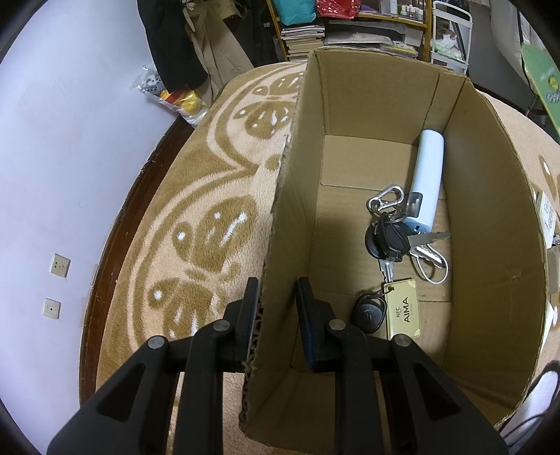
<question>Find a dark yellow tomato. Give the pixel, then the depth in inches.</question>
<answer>No dark yellow tomato in view, so I can't say.</answer>
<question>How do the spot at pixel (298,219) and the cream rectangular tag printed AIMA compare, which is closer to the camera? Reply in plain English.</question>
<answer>Of the spot at pixel (298,219) and the cream rectangular tag printed AIMA, the lower depth value goes to the spot at pixel (298,219).</answer>
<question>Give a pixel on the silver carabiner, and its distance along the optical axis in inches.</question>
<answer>(399,190), 7.0 inches</answer>
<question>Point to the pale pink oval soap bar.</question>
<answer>I don't see a pale pink oval soap bar.</answer>
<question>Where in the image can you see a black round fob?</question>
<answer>(368,317)</answer>
